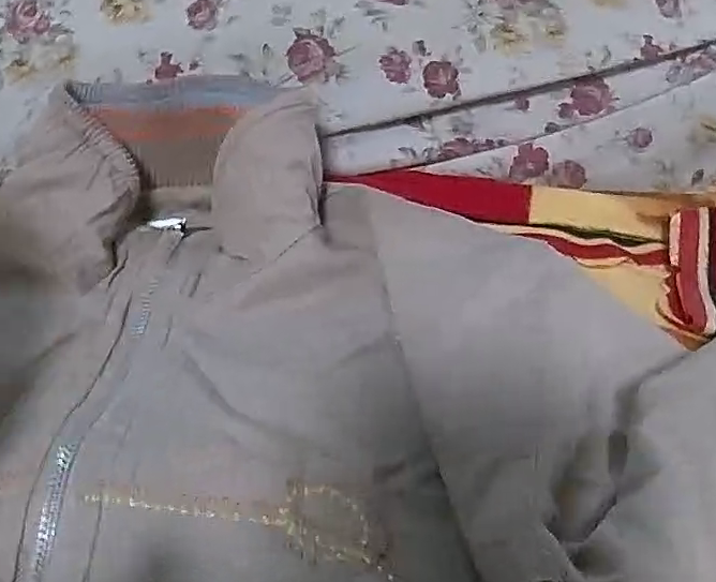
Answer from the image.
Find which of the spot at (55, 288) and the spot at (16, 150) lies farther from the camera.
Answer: The spot at (16, 150) is deeper.
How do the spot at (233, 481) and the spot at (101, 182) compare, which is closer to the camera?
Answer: Should be the spot at (233, 481).
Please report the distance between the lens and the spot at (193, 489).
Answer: Depth: 190mm.
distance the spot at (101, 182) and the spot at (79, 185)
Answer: 11mm
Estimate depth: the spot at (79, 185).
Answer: I'd estimate 297mm.
